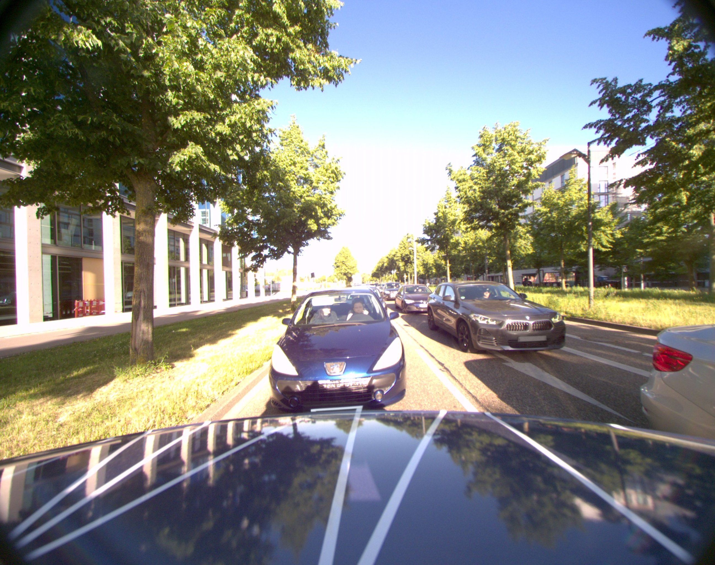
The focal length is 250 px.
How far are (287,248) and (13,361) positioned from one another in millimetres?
10476

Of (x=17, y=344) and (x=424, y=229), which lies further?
(x=424, y=229)

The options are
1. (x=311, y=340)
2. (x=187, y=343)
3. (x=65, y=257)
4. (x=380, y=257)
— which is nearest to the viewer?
(x=311, y=340)

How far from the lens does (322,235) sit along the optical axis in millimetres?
14438

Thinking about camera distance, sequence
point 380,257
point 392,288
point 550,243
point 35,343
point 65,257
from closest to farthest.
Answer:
point 35,343 → point 65,257 → point 392,288 → point 550,243 → point 380,257

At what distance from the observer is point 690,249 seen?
21633 mm

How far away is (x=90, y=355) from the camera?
635 cm

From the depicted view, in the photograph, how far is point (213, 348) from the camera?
6757mm

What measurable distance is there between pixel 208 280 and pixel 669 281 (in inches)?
2854

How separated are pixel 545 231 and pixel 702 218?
9.46 meters

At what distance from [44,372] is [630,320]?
1503cm

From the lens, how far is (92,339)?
8.41 meters

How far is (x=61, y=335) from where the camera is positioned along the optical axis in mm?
9024

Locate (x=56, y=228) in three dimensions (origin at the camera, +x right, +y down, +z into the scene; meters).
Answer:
(-16.38, -3.07, 13.62)

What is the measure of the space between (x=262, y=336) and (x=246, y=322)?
13.4 ft

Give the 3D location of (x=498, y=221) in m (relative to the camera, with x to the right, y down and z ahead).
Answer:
(7.82, -3.58, 14.06)

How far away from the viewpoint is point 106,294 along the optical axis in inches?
639

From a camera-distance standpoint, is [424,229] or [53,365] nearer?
[53,365]

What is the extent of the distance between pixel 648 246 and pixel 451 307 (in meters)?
34.4

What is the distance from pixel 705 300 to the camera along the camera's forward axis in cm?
1277

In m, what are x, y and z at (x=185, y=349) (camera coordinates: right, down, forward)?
(-4.66, 1.72, 6.73)

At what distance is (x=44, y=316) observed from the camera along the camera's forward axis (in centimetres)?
1148

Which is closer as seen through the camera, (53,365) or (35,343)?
(53,365)
